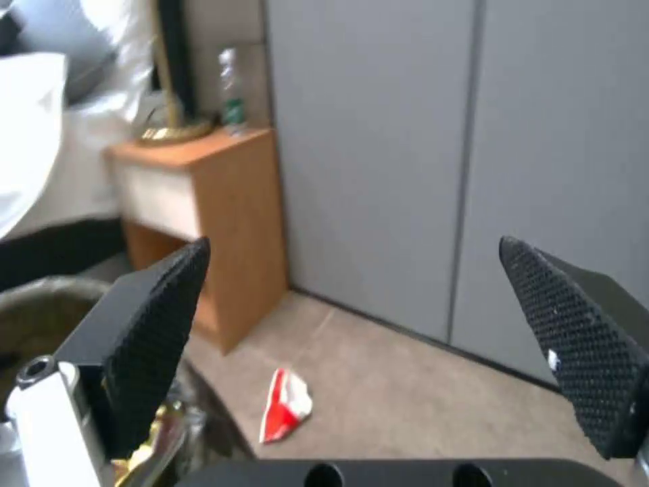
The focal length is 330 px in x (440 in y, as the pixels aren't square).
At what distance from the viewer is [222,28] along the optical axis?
1.026 metres

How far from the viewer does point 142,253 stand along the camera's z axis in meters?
1.122

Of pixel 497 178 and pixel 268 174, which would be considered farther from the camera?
pixel 268 174

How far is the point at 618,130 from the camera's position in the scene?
1.863 feet

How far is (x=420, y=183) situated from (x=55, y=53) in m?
1.006

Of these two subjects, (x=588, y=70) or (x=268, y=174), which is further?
(x=268, y=174)

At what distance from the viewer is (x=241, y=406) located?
0.832 meters

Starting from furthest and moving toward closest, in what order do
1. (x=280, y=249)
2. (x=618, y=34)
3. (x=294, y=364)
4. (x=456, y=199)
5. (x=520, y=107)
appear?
(x=280, y=249)
(x=294, y=364)
(x=456, y=199)
(x=520, y=107)
(x=618, y=34)

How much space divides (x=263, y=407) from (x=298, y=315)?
0.302m

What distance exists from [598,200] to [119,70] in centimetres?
126.7

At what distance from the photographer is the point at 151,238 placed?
1142mm

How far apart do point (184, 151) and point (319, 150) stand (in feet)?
1.199

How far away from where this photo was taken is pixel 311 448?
2.405 feet

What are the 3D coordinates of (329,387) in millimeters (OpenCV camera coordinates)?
(16, 284, 856)

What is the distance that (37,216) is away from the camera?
846mm

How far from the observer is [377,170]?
870 mm

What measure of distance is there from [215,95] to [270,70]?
10.73 inches

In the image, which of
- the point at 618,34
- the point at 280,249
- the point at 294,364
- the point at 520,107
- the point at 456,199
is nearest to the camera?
the point at 618,34

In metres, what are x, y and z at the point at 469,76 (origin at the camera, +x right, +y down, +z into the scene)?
(0.304, -0.260, 0.677)

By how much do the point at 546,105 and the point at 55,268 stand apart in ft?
4.123

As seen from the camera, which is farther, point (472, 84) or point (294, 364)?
point (294, 364)

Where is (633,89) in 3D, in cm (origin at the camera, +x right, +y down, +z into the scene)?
(51.8, -19.2, 54.1)

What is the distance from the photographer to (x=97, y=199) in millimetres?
983
